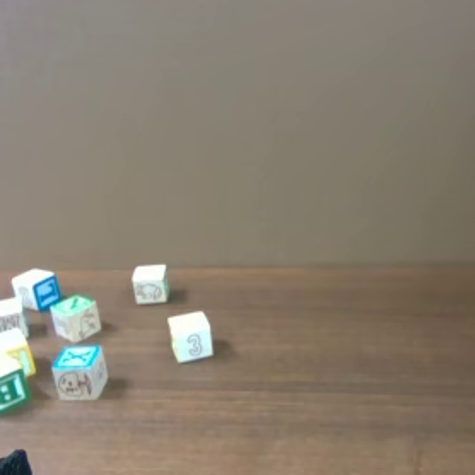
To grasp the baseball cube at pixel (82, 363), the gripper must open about 3.8 centimetres.
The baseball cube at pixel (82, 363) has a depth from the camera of 41.1 centimetres.
